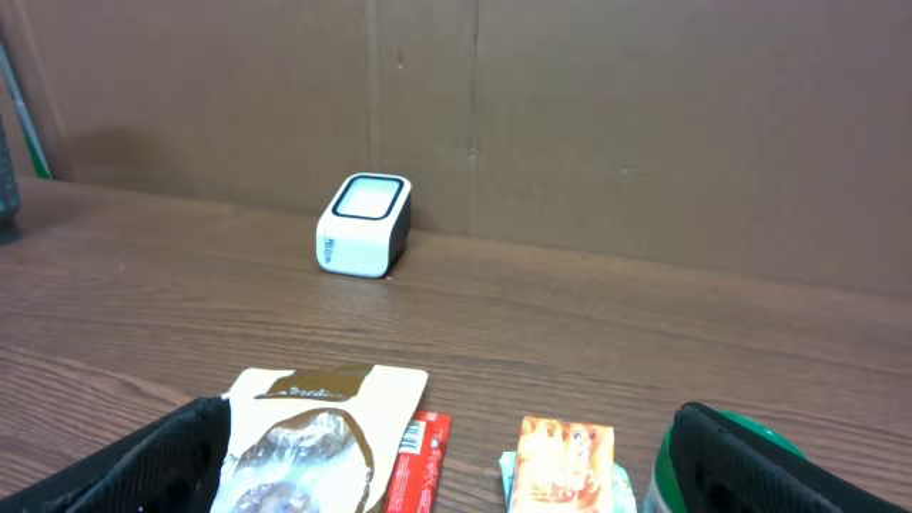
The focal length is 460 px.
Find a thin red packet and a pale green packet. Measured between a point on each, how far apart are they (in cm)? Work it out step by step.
Thin red packet: at (422, 448), depth ≈ 30.2 cm
Pale green packet: at (622, 492), depth ≈ 23.5 cm
Offset across the image ≈ 10.6 cm
Depth offset = 30.2 - 23.5 = 6.7 cm
Straight-line distance = √(offset across the image² + depth offset²) = √(10.6² + 6.7²) = 12.5 cm
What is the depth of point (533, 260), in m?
0.59
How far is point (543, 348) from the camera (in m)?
0.42
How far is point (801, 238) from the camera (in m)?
0.53
